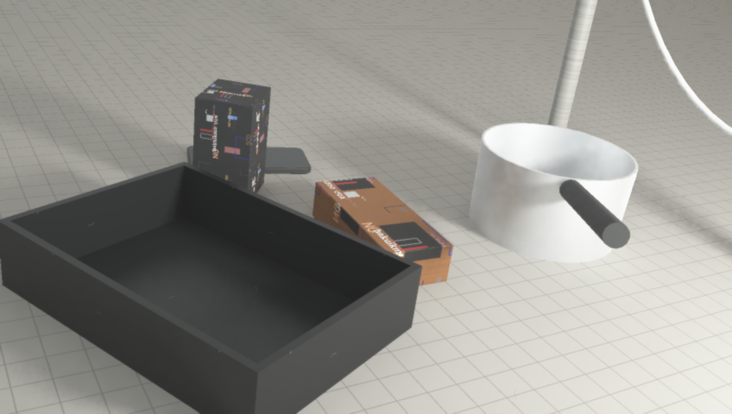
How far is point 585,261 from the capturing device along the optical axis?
0.837 metres

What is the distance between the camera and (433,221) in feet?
2.893

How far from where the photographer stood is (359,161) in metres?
1.017

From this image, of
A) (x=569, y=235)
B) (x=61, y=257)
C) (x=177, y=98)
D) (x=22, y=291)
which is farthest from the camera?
(x=177, y=98)

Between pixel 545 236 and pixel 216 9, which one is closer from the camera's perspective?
pixel 545 236

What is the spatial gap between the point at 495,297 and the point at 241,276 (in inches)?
9.36

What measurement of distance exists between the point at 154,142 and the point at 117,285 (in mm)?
448

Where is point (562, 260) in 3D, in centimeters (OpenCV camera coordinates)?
(20.6, 5.7, 82.8)

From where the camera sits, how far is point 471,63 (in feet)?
5.156

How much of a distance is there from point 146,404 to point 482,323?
0.983 feet

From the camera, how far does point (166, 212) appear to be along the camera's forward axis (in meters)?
0.786

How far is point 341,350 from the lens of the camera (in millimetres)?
586

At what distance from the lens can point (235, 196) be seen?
0.753 meters

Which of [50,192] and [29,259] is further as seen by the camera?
[50,192]

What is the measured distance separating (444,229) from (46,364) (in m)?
0.440

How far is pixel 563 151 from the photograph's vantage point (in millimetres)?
945

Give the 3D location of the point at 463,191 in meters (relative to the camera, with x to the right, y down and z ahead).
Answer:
(0.119, -0.019, 0.969)

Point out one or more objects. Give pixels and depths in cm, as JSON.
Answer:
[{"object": "bin", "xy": [212, 284], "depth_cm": 69.9}, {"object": "pot", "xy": [539, 198], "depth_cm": 80.2}, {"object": "box", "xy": [383, 223], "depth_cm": 76.6}]
